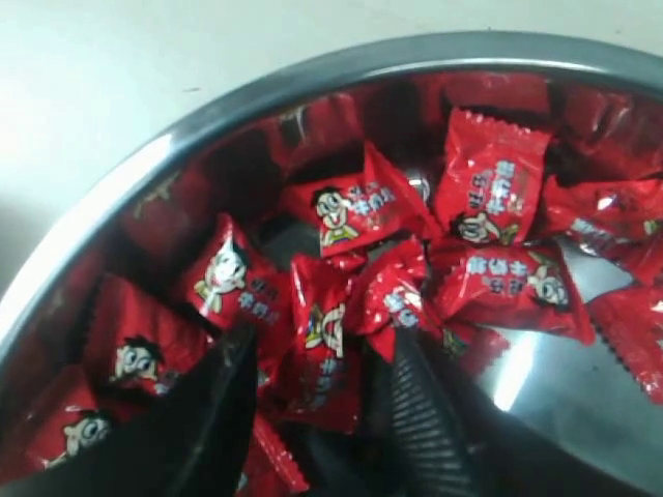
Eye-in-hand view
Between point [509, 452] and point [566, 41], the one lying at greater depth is point [566, 41].
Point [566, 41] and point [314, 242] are 0.075 metres apart.
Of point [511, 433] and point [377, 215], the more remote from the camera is point [377, 215].
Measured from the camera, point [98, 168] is 0.152 metres away.
